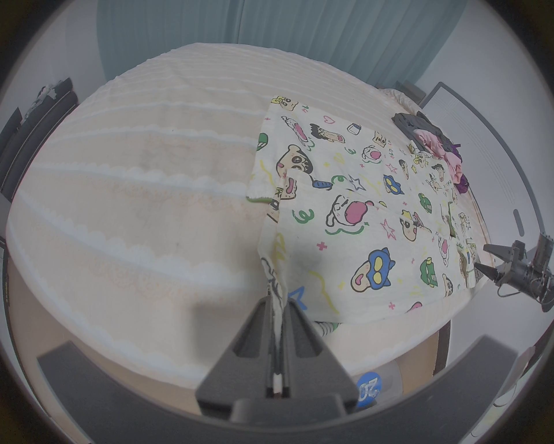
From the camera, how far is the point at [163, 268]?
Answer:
0.090 m
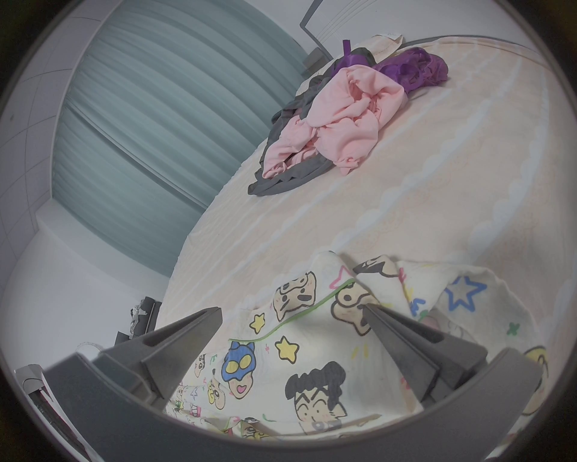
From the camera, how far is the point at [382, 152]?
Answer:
0.160 m
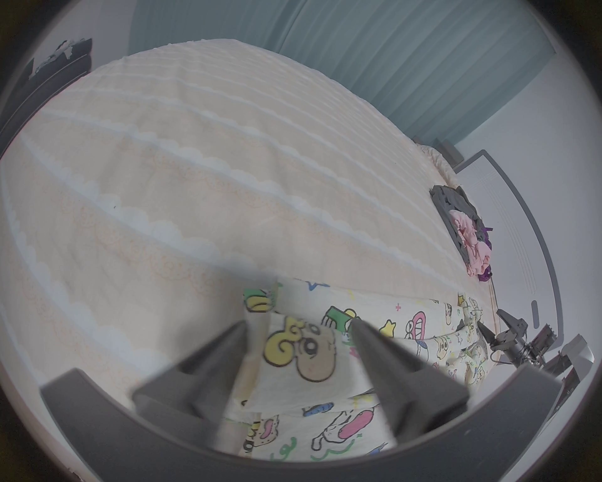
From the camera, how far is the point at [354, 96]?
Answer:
0.674 m
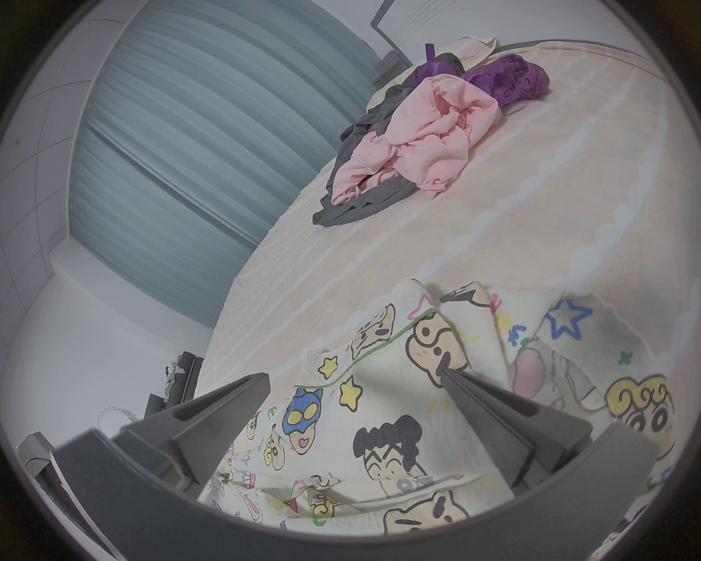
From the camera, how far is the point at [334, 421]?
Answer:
0.116 m
